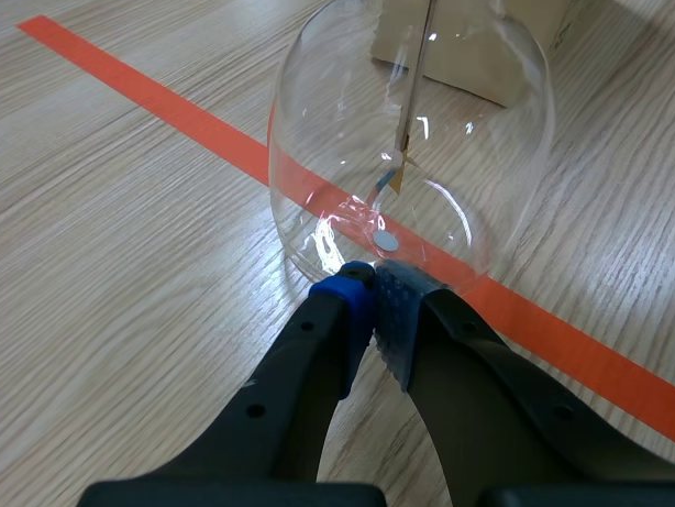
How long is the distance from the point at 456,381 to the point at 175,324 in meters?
0.108

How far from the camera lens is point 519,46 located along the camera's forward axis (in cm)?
22.6

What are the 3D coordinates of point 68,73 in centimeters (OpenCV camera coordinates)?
(-15.8, -10.6, 25.6)

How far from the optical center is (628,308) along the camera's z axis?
0.172 m

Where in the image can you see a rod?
(417, 79)

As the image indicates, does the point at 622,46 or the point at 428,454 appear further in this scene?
the point at 622,46

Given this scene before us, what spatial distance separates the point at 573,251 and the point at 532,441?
0.443 ft

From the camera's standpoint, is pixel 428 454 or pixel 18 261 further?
pixel 18 261

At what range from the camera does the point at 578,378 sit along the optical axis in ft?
0.506

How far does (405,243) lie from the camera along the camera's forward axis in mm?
218

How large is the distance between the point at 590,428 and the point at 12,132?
27.8 cm

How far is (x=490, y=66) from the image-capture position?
238 millimetres

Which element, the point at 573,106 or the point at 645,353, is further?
the point at 573,106

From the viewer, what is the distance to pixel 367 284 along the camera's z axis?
142 mm

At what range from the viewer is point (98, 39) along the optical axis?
0.277 m

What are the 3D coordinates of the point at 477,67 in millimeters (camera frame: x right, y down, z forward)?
(78, -104, 241)

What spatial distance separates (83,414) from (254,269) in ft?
0.257

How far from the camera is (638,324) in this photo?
0.167 meters
